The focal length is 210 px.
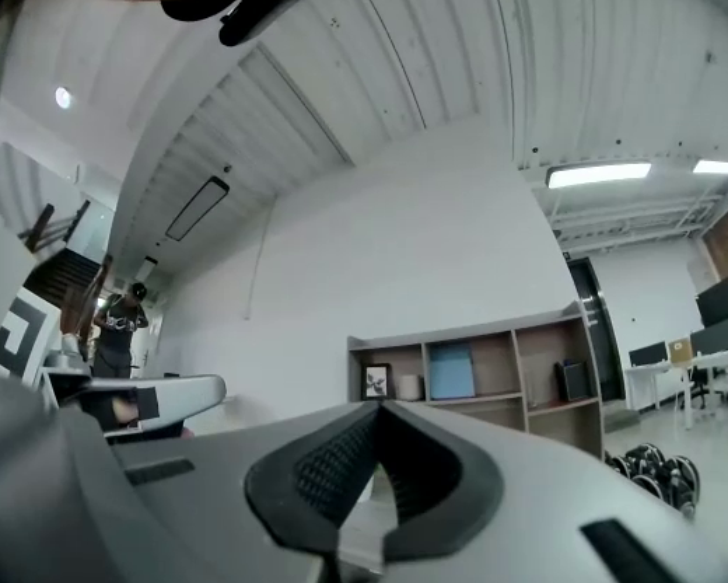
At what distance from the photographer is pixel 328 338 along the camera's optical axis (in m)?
1.07

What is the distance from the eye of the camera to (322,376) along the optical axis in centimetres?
100.9

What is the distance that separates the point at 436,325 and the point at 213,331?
6.433 ft

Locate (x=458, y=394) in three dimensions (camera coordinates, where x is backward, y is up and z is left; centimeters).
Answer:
(-62.6, -35.1, -31.8)

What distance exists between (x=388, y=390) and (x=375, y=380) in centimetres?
6.6

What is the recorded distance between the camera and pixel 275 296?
1421mm

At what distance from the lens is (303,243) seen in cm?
147.5

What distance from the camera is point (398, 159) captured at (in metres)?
1.34

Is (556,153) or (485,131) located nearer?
(485,131)

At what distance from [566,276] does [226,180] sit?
8.770 feet

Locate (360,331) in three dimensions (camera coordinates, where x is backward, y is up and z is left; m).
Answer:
(-0.994, -0.191, 0.018)

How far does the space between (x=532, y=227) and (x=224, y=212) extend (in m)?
2.84

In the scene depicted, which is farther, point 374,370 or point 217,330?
point 217,330

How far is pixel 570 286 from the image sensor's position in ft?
1.99

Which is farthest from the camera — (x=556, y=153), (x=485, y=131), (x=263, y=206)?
(x=263, y=206)

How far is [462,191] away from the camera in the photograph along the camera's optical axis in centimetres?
99.5

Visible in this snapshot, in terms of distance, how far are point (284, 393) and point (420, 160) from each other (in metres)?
1.66

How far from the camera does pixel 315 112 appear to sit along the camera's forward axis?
1299 millimetres

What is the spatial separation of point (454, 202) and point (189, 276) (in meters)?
3.59

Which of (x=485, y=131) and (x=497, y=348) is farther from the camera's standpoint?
(x=485, y=131)

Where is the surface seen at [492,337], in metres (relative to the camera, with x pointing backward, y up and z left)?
(-0.679, -0.165, -0.468)

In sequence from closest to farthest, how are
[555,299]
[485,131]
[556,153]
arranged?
1. [555,299]
2. [485,131]
3. [556,153]

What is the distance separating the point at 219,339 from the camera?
5.401 feet
